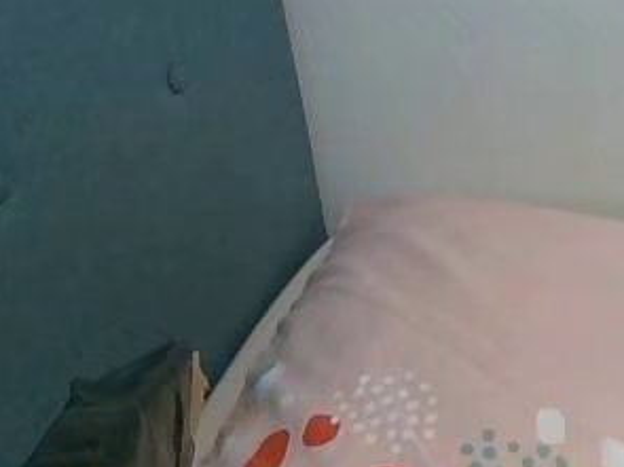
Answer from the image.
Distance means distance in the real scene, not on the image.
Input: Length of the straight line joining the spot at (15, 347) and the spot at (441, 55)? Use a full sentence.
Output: The Euclidean distance from the spot at (15, 347) to the spot at (441, 55) measures 50.6 centimetres.
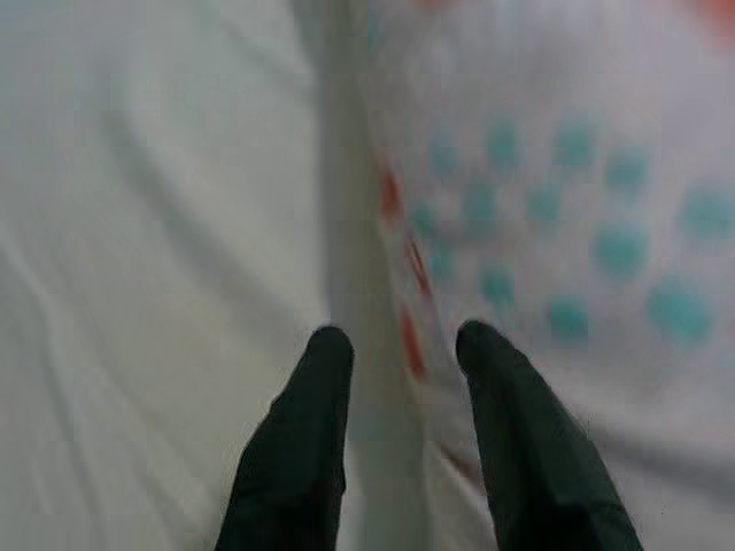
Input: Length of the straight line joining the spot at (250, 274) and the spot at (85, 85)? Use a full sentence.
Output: The Euclidean distance from the spot at (250, 274) to the spot at (85, 85) measures 27.7 centimetres.
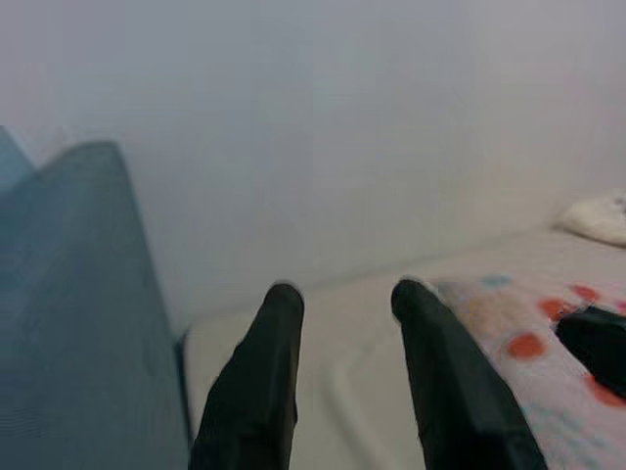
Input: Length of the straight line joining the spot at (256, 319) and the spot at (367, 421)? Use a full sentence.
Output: The Euclidean distance from the spot at (256, 319) to the spot at (367, 421) measures 54.2 centimetres.
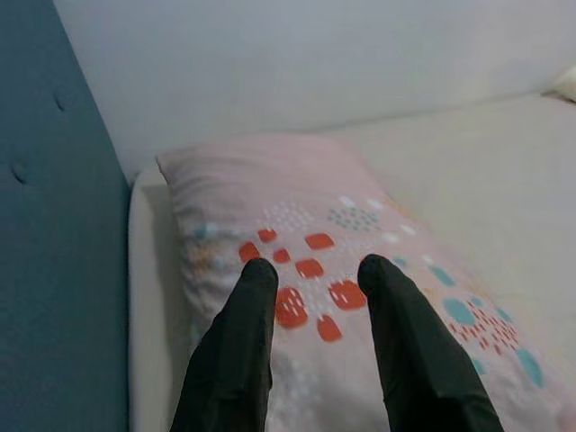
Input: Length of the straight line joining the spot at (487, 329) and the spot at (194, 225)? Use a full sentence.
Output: The Euclidean distance from the spot at (487, 329) to the spot at (194, 225) measures 36.8 centimetres.
